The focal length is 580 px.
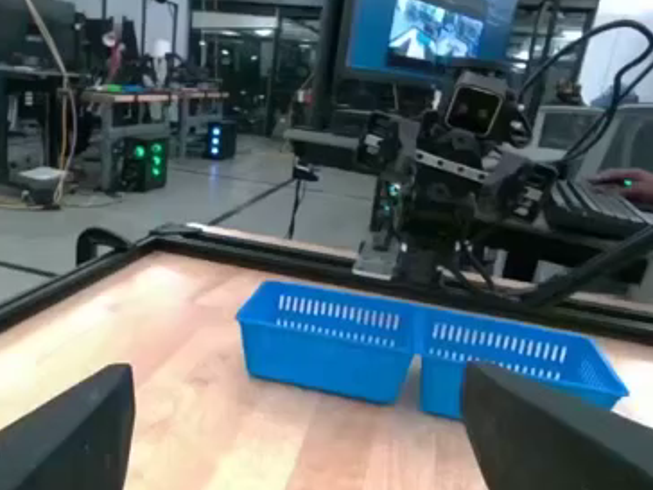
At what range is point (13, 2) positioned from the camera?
3.97m

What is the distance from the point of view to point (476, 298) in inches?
29.25

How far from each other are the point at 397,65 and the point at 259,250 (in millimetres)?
606

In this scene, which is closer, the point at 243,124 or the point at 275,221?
the point at 275,221

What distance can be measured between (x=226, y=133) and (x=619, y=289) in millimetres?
5099

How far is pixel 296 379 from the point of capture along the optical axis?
48.4 centimetres

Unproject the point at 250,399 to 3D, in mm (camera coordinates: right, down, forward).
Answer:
(-62, 125, 460)

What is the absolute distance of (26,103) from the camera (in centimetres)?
446.7

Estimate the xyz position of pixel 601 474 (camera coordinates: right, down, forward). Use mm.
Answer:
(33, 28, 74)

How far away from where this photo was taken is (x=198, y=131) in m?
5.82

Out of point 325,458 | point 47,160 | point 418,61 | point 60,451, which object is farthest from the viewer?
point 47,160

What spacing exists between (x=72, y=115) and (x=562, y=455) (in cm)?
489.3

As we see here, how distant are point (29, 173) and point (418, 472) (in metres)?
4.51

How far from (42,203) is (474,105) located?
165.24 inches

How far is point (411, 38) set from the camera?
125.7cm

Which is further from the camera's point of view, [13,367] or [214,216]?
[214,216]

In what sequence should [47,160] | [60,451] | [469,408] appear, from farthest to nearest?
[47,160] → [469,408] → [60,451]

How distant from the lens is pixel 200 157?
608.2cm

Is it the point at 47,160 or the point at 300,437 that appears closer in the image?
the point at 300,437

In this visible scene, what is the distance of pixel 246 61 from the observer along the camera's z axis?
18.332ft

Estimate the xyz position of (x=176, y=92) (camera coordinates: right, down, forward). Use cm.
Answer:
(-133.8, -135.3, 511.0)

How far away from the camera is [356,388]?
477 millimetres

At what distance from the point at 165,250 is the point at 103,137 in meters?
4.29
